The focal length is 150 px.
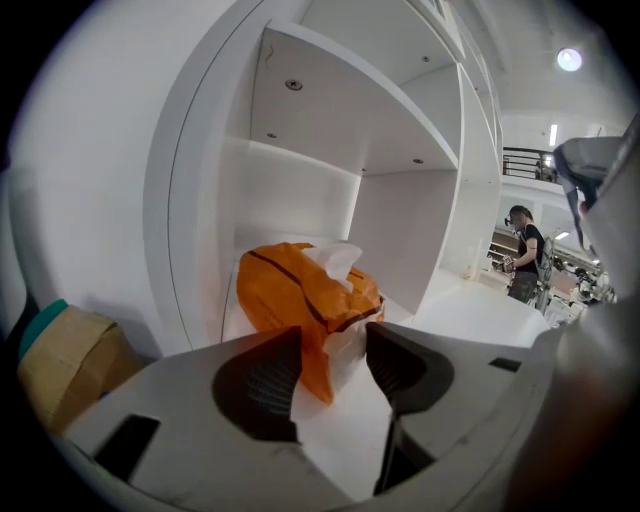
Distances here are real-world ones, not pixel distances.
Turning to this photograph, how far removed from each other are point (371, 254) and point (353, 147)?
202mm

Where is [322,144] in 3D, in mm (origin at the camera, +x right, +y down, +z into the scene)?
(-5, -174, 208)

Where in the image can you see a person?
[522, 255]

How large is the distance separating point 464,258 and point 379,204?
27.89 inches

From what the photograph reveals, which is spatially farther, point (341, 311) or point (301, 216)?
point (301, 216)

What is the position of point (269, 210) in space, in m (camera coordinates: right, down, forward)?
(-0.114, -0.089, 0.289)

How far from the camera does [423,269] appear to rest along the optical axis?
0.678 ft

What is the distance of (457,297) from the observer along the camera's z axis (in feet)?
1.142

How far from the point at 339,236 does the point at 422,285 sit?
22.8 centimetres

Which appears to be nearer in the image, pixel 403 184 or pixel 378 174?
pixel 403 184

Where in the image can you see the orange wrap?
[300,301]

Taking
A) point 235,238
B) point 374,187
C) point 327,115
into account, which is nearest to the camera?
point 327,115

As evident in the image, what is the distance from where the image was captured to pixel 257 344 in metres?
0.062

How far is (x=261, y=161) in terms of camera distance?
0.250 m

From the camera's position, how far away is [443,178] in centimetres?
17.4

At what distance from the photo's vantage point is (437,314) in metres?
0.248

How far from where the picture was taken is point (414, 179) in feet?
0.715

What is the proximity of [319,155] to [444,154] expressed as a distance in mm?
213

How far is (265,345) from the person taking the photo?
62 mm
